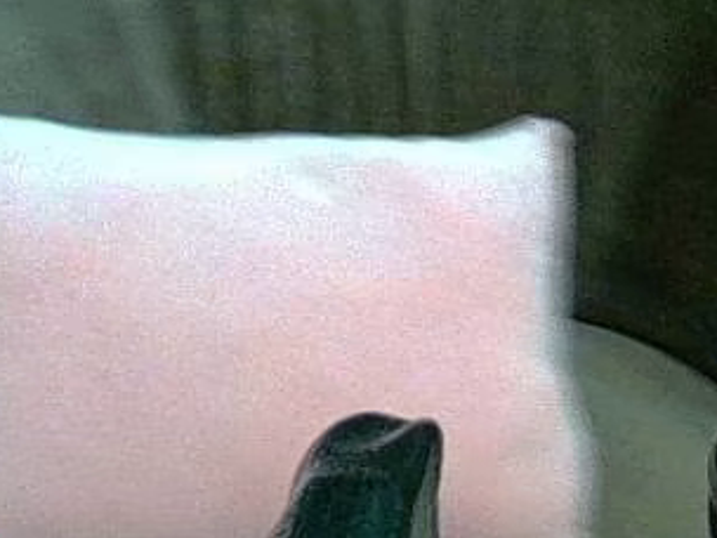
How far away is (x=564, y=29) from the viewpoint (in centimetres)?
73.0

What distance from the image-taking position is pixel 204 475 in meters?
0.466

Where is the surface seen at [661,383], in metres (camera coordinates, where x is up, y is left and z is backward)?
(-0.093, -0.246, -0.753)

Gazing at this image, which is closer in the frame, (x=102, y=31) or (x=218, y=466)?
(x=218, y=466)

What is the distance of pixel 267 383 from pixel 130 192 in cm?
11.3

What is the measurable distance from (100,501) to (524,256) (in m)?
0.259

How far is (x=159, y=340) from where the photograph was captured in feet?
1.535

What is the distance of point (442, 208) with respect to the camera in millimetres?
531

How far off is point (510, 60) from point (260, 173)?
0.976 feet

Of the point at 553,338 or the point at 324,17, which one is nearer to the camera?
the point at 553,338

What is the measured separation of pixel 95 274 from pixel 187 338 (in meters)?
0.050

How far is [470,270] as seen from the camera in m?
0.525

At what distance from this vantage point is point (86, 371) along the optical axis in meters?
0.460

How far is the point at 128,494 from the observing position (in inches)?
18.15

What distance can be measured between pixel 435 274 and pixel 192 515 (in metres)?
0.174

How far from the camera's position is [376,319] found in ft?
1.636

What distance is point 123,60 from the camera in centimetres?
65.5

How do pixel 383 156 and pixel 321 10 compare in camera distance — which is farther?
pixel 321 10

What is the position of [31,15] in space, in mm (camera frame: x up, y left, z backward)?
(146, 188, -610)

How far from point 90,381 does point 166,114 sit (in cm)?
26.6

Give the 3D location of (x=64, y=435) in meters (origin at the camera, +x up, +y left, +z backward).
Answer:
(-0.077, 0.133, -0.456)

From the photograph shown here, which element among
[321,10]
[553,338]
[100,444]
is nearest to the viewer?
[100,444]

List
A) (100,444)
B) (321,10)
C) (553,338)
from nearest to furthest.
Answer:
(100,444) → (553,338) → (321,10)
